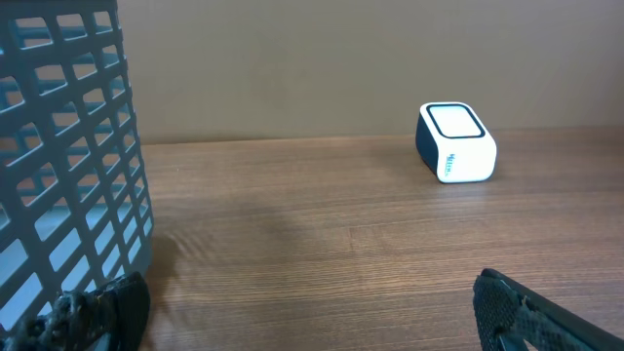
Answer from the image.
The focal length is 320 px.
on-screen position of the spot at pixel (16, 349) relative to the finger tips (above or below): below
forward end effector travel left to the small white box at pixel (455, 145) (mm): 353
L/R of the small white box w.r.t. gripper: right
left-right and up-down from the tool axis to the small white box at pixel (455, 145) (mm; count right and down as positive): [202, 87]
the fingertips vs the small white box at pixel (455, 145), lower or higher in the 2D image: lower
